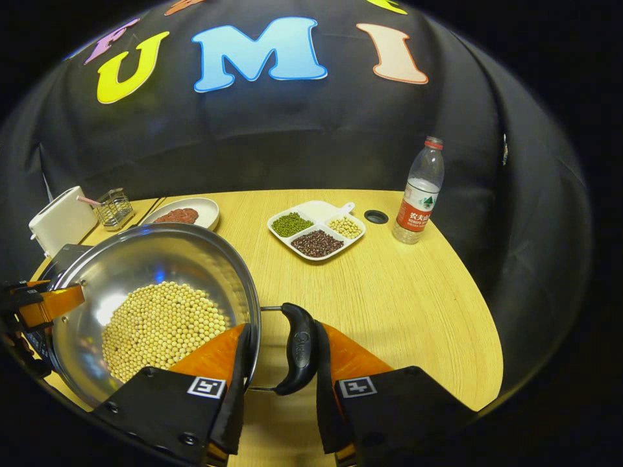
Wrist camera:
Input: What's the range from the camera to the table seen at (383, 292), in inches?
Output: About 11.8 inches.
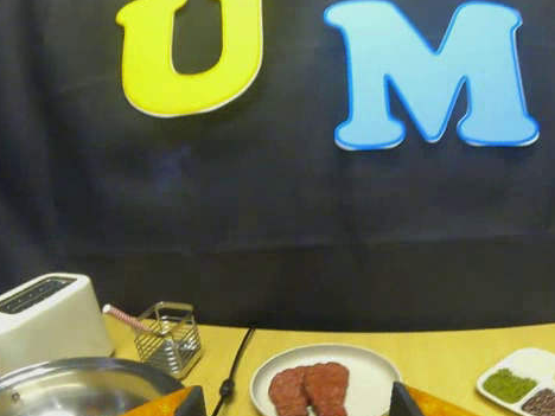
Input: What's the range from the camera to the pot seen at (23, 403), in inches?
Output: About 11.5 inches.
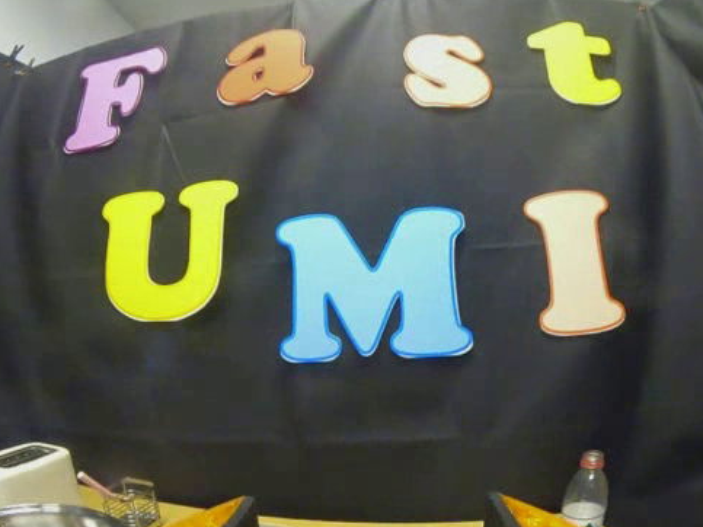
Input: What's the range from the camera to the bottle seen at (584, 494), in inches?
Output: About 19.4 inches.
